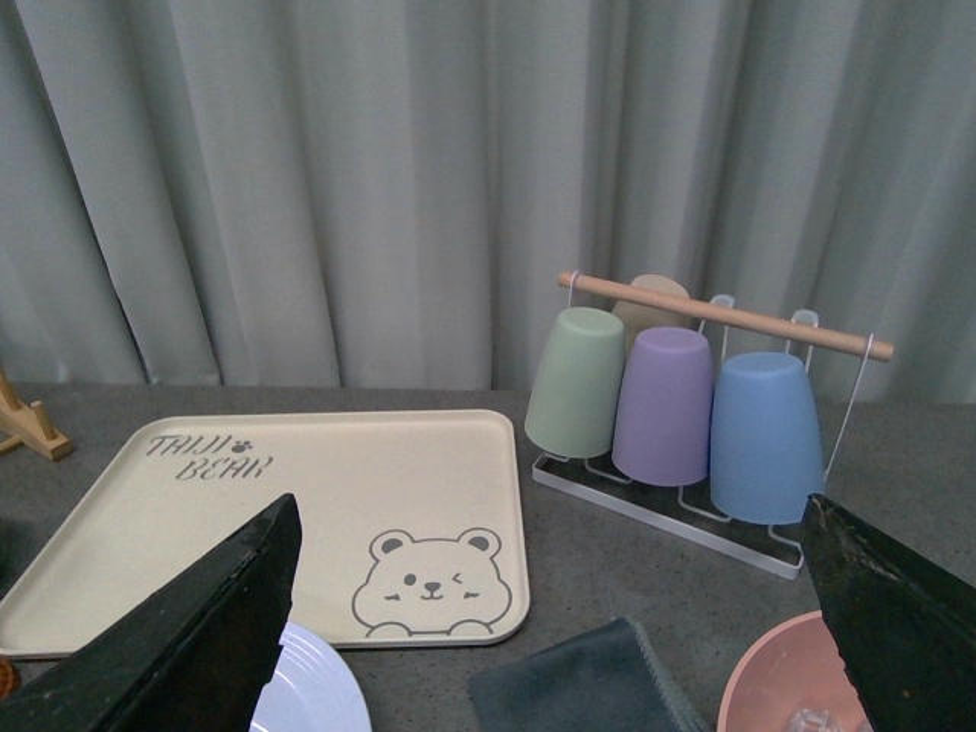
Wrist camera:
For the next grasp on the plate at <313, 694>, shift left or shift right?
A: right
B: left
B: left

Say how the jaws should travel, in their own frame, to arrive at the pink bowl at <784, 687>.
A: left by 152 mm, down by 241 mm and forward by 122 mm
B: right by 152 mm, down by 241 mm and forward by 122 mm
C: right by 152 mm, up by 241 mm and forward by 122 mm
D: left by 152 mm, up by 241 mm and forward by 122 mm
B: right by 152 mm, down by 241 mm and forward by 122 mm

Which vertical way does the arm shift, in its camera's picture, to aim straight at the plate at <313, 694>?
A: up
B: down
B: down

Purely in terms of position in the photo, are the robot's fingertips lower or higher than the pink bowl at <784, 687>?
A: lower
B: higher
B: higher

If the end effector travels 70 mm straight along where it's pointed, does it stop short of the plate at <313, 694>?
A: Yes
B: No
A: Yes

